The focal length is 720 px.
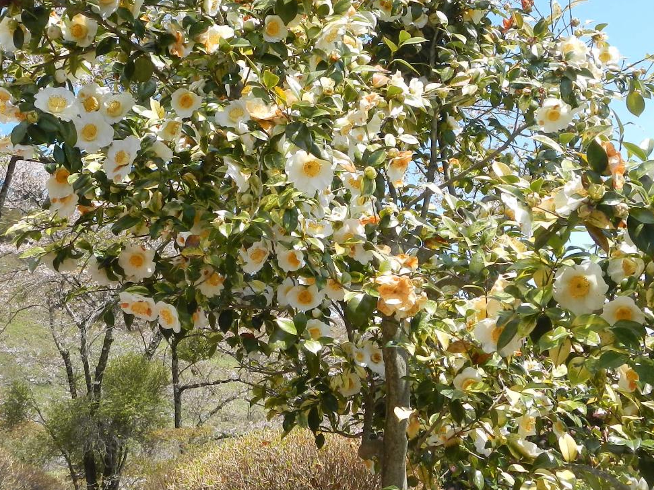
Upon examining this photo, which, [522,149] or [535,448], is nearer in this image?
[535,448]

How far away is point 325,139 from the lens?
1646mm

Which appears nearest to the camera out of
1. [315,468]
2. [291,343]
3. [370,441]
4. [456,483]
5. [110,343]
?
[291,343]

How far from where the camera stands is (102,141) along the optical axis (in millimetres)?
1582

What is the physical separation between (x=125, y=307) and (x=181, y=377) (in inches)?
568

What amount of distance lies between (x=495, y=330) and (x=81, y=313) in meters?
12.5

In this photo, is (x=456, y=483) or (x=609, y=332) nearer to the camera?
(x=609, y=332)

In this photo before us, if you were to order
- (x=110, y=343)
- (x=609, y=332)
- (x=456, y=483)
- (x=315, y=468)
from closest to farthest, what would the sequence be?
(x=609, y=332), (x=456, y=483), (x=315, y=468), (x=110, y=343)

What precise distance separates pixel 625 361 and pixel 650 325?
138mm

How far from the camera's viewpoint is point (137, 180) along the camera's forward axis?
6.00 feet

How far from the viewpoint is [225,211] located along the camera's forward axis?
1.76m

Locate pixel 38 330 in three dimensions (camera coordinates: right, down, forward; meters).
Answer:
(-8.90, 2.57, 22.15)

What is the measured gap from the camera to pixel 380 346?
2.14 metres

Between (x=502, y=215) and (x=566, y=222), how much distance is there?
83 centimetres

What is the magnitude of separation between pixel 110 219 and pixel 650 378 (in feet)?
4.39

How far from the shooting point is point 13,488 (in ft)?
29.0

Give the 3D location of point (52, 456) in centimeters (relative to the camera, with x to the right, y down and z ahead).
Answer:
(-533, 403, 1425)

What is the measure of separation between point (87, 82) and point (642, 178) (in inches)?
48.8

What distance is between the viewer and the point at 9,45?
1.55 metres

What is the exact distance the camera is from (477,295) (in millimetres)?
2099

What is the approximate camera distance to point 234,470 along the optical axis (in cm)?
507

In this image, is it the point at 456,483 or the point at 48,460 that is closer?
the point at 456,483

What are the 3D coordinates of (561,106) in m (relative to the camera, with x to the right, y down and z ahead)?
(0.65, -0.39, 2.00)
